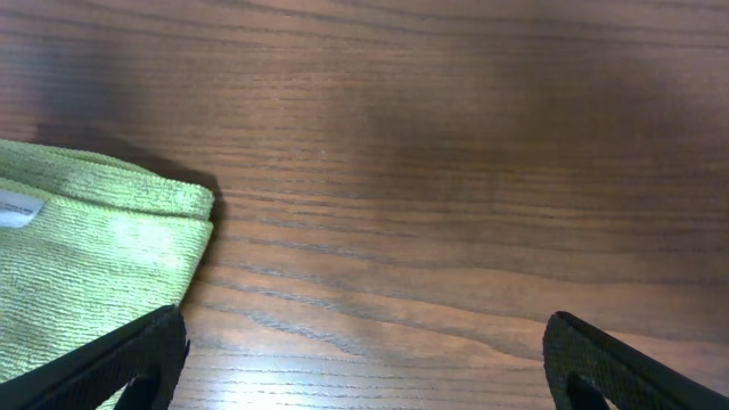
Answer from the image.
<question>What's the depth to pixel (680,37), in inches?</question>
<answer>8.8 inches</answer>
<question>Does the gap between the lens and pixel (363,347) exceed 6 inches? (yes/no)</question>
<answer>Yes</answer>
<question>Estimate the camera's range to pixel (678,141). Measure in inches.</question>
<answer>8.4 inches</answer>
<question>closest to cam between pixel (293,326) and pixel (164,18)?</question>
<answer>Pixel (293,326)</answer>
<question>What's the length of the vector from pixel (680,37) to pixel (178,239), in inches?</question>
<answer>12.7 inches</answer>
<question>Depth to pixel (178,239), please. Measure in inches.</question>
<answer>8.0 inches</answer>
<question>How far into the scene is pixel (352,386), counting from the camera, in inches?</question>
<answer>7.8 inches</answer>
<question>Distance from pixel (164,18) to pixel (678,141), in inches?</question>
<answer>13.0 inches</answer>
